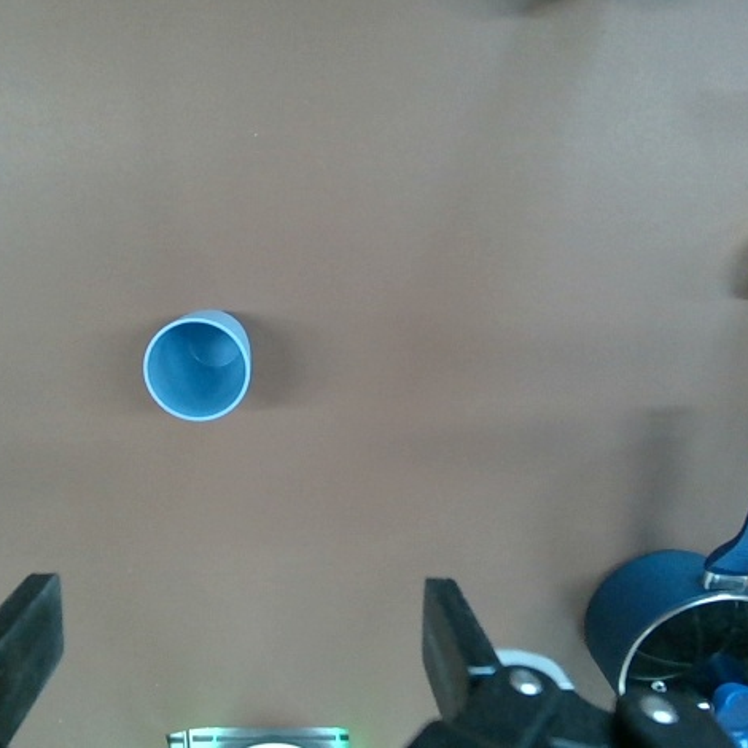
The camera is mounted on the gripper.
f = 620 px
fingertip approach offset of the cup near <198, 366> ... 0.385 metres
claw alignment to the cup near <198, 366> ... 0.065 metres to the left / 0.017 metres up
